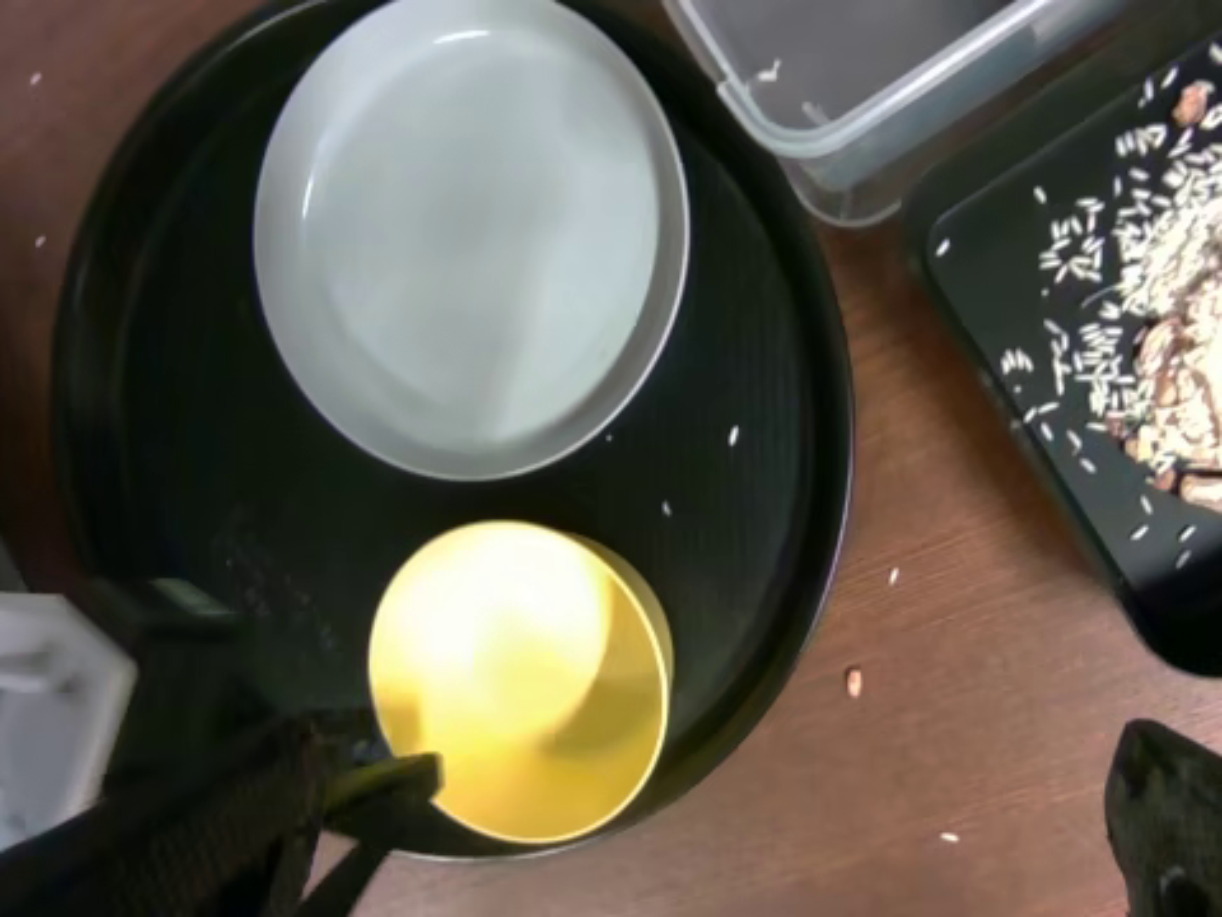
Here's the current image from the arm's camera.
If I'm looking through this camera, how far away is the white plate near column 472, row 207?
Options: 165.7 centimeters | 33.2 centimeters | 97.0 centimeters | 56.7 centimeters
33.2 centimeters

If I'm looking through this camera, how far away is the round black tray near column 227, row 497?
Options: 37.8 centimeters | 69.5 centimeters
37.8 centimeters

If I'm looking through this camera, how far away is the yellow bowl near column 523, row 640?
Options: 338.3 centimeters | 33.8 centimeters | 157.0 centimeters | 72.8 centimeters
33.8 centimeters

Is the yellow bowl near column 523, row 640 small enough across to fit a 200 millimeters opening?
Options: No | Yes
Yes

